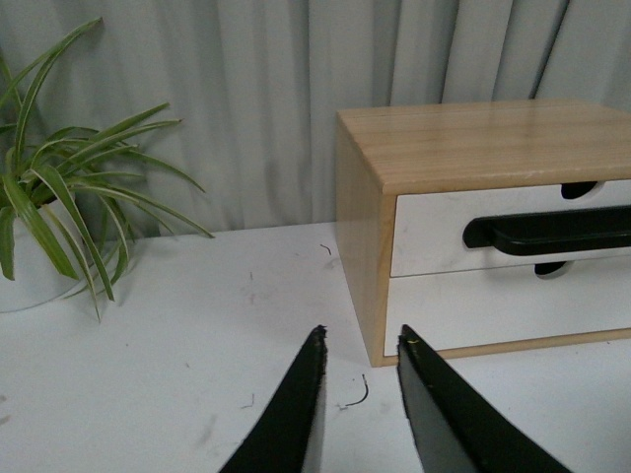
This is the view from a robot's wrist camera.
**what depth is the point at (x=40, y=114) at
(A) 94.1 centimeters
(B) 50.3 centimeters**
(B)

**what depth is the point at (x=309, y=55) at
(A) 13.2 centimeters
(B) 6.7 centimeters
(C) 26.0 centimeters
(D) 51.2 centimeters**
(D)

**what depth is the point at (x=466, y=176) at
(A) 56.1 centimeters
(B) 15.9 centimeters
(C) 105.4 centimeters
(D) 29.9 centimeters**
(D)

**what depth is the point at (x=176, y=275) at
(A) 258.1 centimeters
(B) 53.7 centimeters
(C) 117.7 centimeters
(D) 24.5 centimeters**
(B)

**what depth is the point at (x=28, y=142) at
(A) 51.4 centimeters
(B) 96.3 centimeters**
(A)

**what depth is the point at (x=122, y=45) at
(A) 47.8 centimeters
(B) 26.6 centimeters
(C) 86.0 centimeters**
(A)

